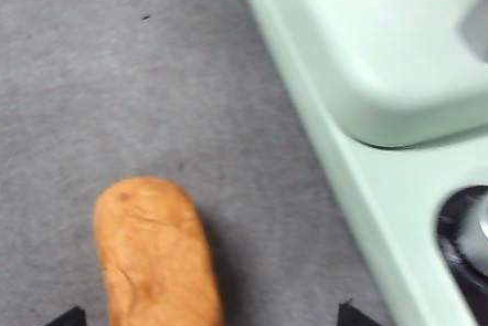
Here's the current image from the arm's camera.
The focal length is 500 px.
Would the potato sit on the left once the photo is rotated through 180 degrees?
no
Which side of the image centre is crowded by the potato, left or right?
left
